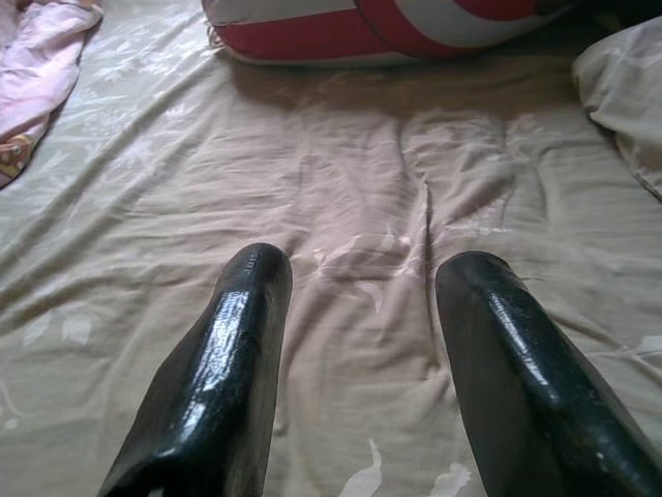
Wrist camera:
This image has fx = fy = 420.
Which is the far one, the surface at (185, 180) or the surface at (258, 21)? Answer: Out of the surface at (185, 180) and the surface at (258, 21), the one further from the camera is the surface at (258, 21).
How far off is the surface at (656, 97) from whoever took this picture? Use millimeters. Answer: From the viewpoint of this photo, the surface at (656, 97) is 437 millimetres away.
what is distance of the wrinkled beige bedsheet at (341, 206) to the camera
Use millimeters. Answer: In camera coordinates, the wrinkled beige bedsheet at (341, 206) has a depth of 468 millimetres.
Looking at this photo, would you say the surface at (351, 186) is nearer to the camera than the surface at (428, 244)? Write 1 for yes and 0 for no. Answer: 0
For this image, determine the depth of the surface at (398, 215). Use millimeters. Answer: From the lens, the surface at (398, 215) is about 451 millimetres away.
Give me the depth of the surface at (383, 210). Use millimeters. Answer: The depth at the surface at (383, 210) is 458 millimetres.
